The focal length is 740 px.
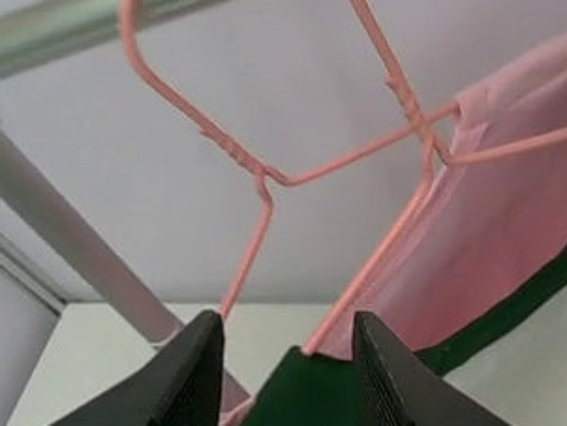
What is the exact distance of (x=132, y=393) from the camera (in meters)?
0.10

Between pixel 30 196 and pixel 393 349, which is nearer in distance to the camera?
pixel 393 349

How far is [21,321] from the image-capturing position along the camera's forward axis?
1.06m

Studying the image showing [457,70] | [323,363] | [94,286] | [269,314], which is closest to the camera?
[323,363]

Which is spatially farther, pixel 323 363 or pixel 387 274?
pixel 387 274

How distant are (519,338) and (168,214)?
0.55m

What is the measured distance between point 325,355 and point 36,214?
14.4 centimetres

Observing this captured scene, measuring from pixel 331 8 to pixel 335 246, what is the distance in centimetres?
31.3

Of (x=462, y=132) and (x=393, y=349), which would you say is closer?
(x=393, y=349)

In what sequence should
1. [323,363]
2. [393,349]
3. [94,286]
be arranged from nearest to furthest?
[393,349] < [323,363] < [94,286]

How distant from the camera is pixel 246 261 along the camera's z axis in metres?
0.85

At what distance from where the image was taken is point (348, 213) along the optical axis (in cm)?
73.9

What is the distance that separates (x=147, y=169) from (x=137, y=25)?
1.784ft

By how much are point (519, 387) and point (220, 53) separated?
37.5 cm

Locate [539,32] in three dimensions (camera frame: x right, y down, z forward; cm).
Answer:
(18.1, -12.7, 51.7)

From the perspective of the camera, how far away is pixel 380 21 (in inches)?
21.41

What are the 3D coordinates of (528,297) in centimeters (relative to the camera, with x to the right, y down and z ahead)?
(10.2, 3.5, 30.2)

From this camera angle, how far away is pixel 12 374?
1.03 metres

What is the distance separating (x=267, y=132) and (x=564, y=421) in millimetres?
382

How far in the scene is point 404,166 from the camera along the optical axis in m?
0.66

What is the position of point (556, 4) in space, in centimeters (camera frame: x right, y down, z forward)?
(18.6, -14.1, 49.6)

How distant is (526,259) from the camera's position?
0.37 metres

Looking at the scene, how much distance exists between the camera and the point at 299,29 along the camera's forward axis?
0.57 meters
